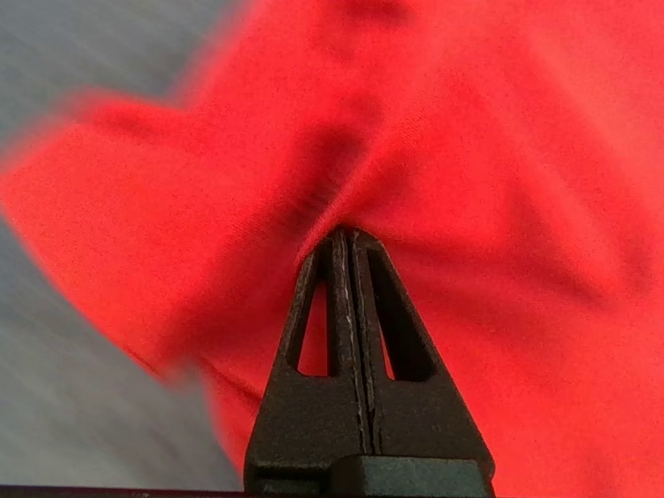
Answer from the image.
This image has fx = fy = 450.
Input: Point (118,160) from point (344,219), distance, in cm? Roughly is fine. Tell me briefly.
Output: Around 6 centimetres, point to point.
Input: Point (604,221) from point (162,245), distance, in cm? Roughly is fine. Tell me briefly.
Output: Around 12 centimetres, point to point.
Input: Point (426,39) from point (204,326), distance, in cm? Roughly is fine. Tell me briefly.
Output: Around 10 centimetres, point to point.
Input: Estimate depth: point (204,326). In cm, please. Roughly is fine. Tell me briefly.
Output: Roughly 12 centimetres from the viewpoint.
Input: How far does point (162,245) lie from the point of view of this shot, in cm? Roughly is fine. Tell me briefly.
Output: Around 12 centimetres.
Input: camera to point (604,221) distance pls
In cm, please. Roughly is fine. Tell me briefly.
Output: I'd say 13 centimetres.
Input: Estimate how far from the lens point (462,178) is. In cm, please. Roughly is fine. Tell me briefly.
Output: 13 centimetres, roughly.
